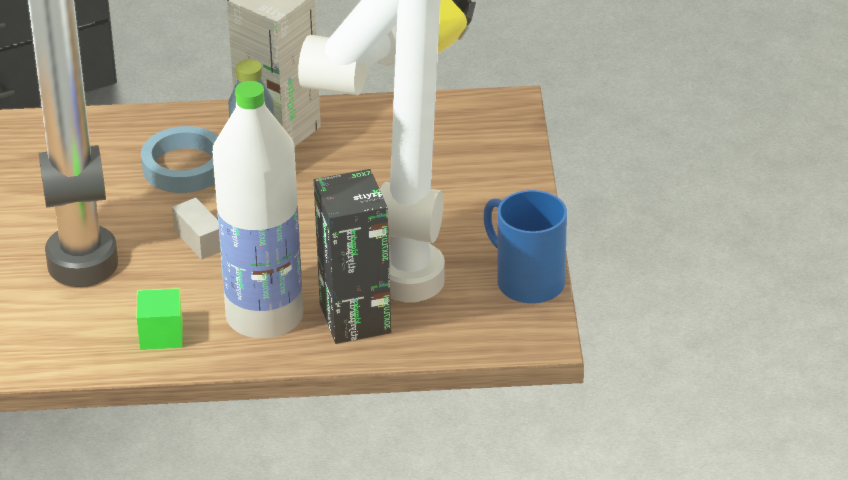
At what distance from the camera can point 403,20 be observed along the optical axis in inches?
114.51

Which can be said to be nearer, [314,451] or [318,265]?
[318,265]

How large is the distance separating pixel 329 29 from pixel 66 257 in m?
1.98

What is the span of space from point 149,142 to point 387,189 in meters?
0.39

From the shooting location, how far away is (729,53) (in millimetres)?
4927

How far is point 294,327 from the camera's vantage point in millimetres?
3032

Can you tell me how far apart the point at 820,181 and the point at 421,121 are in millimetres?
1807

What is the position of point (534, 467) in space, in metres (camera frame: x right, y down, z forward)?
(0.167, 0.344, 4.090)

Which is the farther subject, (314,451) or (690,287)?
(690,287)

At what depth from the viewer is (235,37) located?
3.22m

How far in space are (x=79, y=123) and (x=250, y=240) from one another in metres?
0.23

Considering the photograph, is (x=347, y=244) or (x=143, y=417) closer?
(x=347, y=244)

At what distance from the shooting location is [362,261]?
9.665 feet

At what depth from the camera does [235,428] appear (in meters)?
4.17

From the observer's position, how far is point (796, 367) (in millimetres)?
4258

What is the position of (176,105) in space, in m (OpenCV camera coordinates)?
(-0.308, -0.168, 3.365)

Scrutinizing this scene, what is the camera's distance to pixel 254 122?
2.86m
